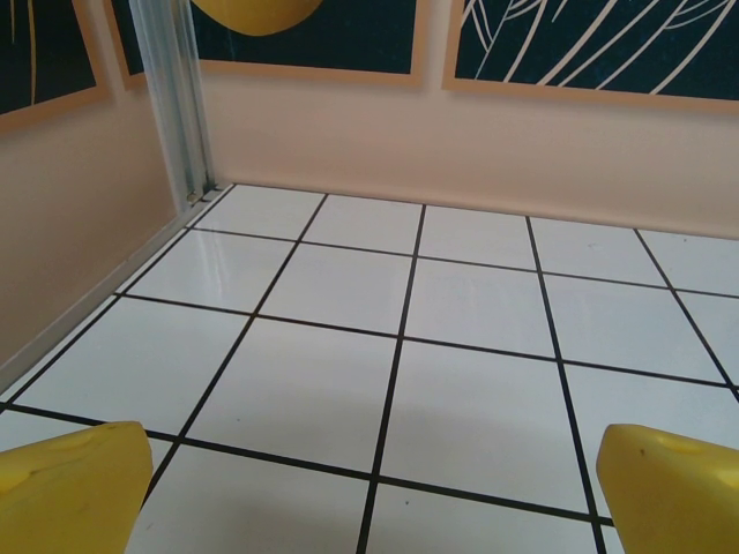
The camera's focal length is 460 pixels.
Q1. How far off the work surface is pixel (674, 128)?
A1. 8.6 cm

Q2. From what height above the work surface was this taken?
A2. 20.1 cm

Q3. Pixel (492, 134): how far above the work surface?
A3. 6.6 cm

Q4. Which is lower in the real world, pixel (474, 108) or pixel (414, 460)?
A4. pixel (414, 460)

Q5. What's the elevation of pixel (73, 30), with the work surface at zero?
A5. 15.2 cm

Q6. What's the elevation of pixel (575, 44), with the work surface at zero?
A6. 14.8 cm

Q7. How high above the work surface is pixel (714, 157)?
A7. 6.4 cm

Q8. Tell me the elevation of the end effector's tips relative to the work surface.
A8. 11.9 cm

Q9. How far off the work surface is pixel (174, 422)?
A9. 0.0 cm

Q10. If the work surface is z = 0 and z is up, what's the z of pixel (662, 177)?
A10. 4.1 cm

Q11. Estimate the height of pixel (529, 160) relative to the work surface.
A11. 4.4 cm

